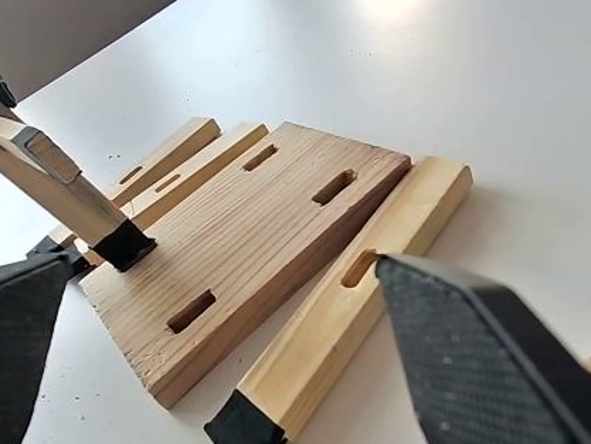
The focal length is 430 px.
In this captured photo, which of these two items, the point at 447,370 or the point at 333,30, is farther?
the point at 333,30

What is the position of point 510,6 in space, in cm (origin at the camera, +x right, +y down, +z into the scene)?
(20.7, -20.9, 46.1)

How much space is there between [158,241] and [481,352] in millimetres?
287

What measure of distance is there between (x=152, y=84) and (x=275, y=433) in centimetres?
55.0

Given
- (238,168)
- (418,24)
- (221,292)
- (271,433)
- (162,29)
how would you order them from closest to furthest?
(271,433) < (221,292) < (238,168) < (418,24) < (162,29)

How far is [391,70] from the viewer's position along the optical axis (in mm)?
447

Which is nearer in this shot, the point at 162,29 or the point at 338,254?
the point at 338,254

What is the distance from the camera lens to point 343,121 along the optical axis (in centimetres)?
40.8

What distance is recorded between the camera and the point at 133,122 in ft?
1.783

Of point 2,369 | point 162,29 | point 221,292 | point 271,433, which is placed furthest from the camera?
point 162,29

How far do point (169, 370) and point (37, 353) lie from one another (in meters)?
0.170

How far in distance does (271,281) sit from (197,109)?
12.80 inches

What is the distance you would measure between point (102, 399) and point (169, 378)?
0.214 ft

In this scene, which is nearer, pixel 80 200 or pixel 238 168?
pixel 80 200

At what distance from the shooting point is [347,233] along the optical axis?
288mm

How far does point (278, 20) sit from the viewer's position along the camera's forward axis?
25.18 inches

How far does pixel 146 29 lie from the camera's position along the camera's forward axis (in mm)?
828

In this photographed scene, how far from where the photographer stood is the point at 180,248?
0.308 m

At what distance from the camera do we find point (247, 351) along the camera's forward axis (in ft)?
0.837

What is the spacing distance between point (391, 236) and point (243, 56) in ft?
1.389

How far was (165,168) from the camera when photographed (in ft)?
1.370

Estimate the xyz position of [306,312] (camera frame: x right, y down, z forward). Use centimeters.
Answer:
(0.6, 5.1, 24.1)

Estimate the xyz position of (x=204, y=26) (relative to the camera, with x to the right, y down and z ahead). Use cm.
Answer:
(-15.4, -33.1, 72.9)
